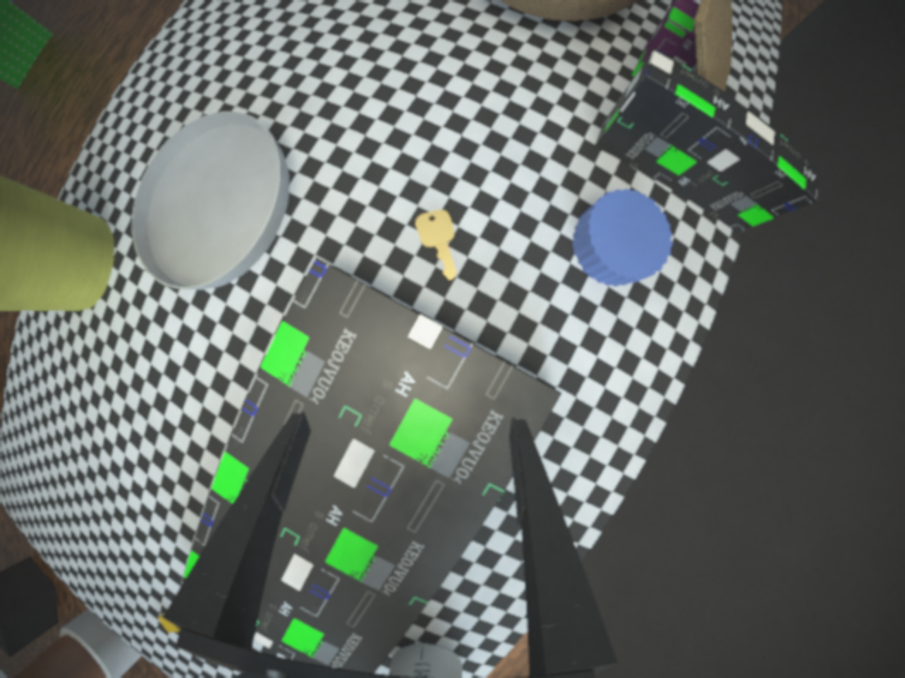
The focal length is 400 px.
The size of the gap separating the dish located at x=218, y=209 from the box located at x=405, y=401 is 4.3 centimetres.
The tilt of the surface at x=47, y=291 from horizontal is 87°.
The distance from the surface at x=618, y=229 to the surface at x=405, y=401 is 14.7 centimetres.
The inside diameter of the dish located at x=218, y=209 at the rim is 12.2 centimetres.
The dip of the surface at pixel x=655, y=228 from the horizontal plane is 0°.
